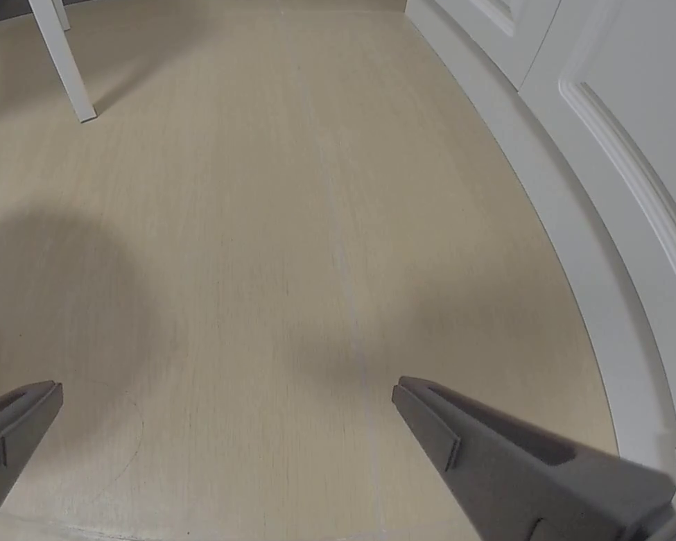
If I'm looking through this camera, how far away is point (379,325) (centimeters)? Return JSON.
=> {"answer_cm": 34.5}
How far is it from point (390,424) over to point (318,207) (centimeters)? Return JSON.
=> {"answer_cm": 22.5}
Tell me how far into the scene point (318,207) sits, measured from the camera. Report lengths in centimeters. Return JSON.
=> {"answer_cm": 39.2}
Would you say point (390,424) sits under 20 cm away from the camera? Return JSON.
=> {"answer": false}
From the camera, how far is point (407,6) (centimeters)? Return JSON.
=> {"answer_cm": 63.7}
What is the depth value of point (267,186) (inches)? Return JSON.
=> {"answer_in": 15.4}
